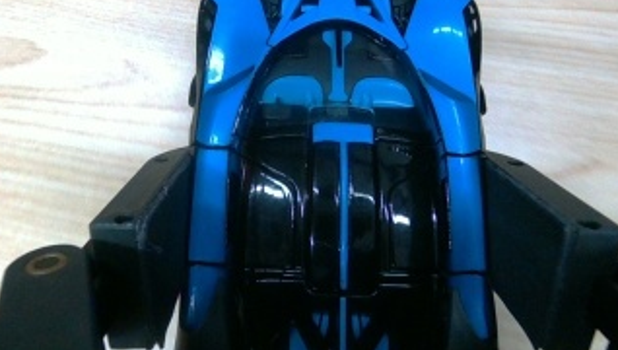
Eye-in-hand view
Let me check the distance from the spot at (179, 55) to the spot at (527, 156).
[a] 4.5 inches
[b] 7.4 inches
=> a
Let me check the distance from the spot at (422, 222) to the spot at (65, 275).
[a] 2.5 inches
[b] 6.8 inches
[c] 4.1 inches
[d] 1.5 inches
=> a
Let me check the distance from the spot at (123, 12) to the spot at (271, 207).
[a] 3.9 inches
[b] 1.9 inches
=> a
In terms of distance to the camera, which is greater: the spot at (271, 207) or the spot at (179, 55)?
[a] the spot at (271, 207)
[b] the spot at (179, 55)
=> b
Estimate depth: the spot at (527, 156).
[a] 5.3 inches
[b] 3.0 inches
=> a
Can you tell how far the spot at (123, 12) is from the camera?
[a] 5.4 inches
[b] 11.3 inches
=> a
